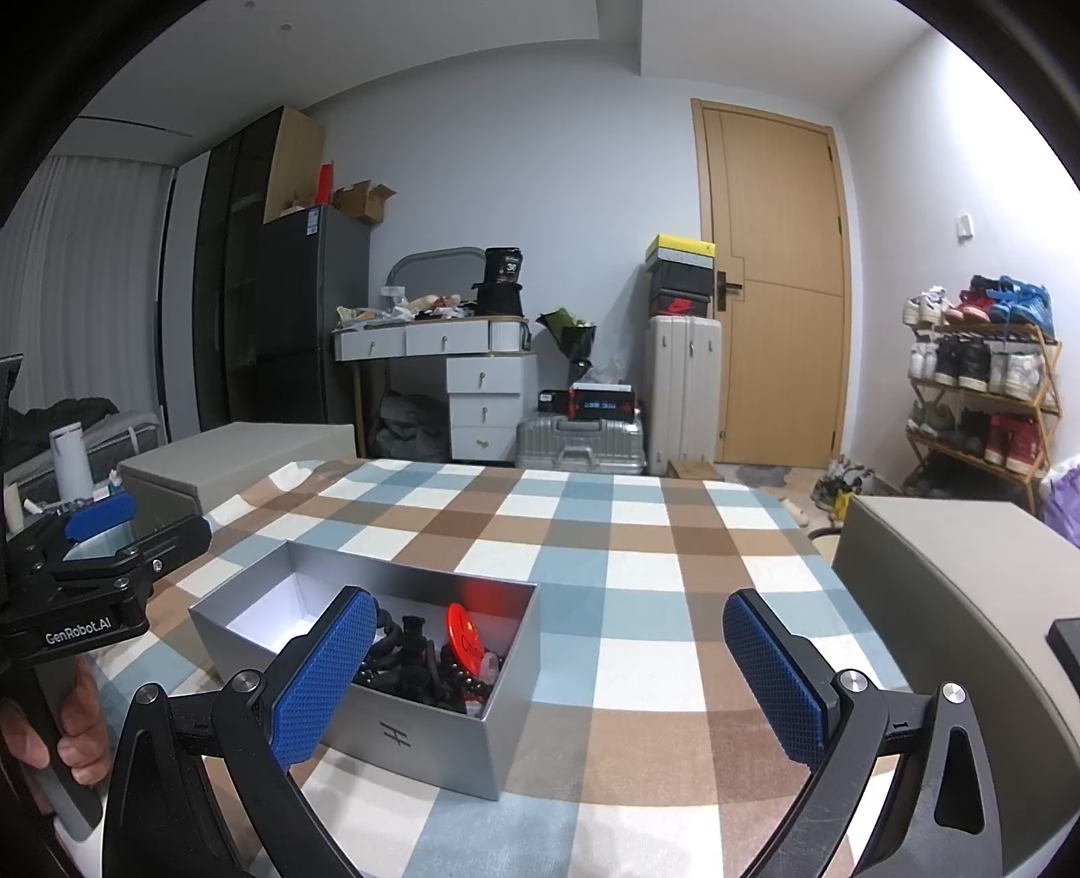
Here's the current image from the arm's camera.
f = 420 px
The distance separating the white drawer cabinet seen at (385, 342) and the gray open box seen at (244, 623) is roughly 176.8 cm.
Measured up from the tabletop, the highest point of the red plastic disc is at 5.3 cm.
